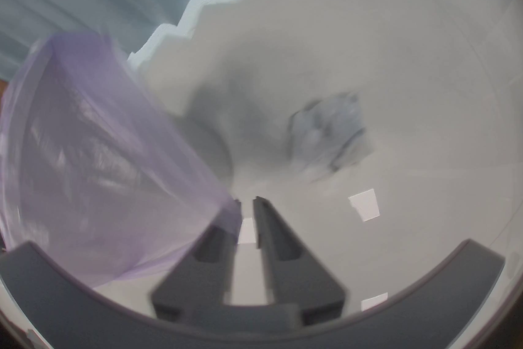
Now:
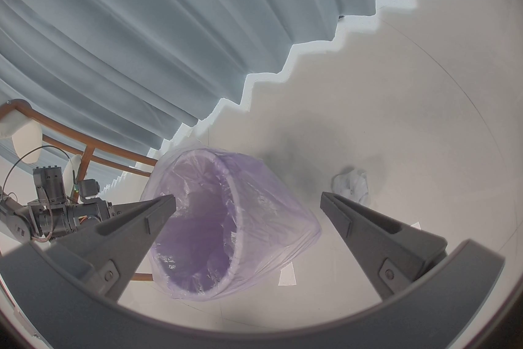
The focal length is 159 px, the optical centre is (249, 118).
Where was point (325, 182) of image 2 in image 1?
[280, 122]
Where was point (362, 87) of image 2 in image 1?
[340, 3]
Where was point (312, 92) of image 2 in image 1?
[272, 7]
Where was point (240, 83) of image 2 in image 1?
[183, 2]
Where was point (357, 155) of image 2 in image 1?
[331, 85]
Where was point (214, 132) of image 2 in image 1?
[147, 67]
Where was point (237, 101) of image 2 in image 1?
[175, 22]
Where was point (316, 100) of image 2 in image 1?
[276, 16]
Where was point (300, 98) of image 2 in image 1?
[254, 14]
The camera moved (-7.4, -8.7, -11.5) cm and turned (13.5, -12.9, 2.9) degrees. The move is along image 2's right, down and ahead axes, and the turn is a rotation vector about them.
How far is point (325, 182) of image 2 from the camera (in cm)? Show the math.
In image 1: (280, 122)
Lens distortion: too large to triangulate
Depth ≈ 32.1 cm
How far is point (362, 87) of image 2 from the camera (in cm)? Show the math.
In image 1: (340, 3)
Lens distortion: too large to triangulate
Depth ≈ 34.4 cm
